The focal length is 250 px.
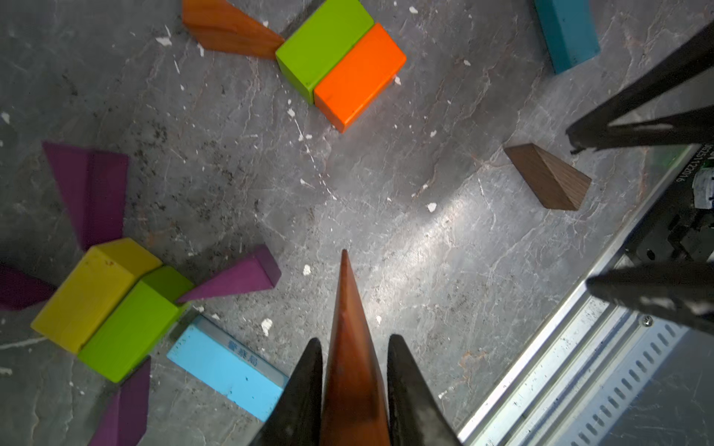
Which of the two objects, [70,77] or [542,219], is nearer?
[70,77]

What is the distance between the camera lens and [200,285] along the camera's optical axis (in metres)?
0.159

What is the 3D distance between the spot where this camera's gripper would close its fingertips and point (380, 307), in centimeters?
11.5

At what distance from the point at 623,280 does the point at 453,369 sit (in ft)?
0.559

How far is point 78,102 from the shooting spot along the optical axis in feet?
0.544

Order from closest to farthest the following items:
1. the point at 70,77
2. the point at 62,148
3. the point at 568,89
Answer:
the point at 62,148
the point at 70,77
the point at 568,89

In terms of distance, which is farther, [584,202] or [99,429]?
[584,202]

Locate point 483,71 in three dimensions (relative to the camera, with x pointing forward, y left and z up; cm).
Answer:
(20.0, -10.3, 10.7)

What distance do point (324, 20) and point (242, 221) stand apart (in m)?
0.138

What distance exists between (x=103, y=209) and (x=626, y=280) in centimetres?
26.5

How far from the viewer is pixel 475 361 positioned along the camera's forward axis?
0.222 meters

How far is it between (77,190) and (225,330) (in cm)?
12.5

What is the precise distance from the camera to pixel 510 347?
226 millimetres

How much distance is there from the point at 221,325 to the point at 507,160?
0.262 metres

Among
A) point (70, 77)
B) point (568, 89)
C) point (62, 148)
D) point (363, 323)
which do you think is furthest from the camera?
point (568, 89)

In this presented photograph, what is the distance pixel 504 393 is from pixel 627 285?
0.199m

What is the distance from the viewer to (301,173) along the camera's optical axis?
18.9cm

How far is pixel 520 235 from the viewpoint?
0.217 meters

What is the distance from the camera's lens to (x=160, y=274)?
6.62 inches

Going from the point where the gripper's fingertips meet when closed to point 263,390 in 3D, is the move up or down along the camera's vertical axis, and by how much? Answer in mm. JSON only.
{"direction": "down", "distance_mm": 73}

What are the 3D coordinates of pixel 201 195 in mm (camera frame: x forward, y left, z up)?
(181, 112, 12)

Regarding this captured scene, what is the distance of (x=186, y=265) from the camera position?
7.24 inches

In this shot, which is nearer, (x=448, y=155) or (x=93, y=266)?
(x=93, y=266)

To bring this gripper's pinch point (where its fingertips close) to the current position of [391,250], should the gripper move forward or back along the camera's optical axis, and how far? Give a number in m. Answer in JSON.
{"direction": "forward", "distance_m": 0.108}

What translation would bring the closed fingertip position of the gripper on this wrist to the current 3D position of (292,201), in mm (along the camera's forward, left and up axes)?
(94, 48, 59)

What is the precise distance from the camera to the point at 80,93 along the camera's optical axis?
16.6 centimetres

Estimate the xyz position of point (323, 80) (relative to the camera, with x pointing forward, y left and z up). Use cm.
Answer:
(15.8, 2.0, 7.9)
